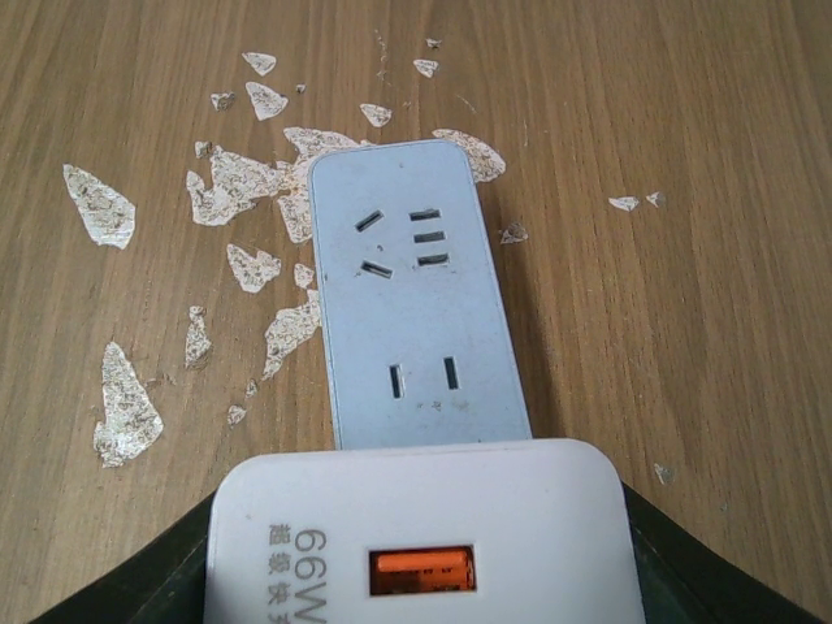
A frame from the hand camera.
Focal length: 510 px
1. Against the flat pale strip as a reference, what is the depth of the white rounded charger relative to the camera? Answer farther or closer.
closer
2. Which way does the flat pale strip have to go in the picture to reach the white rounded charger? Up or down?
down
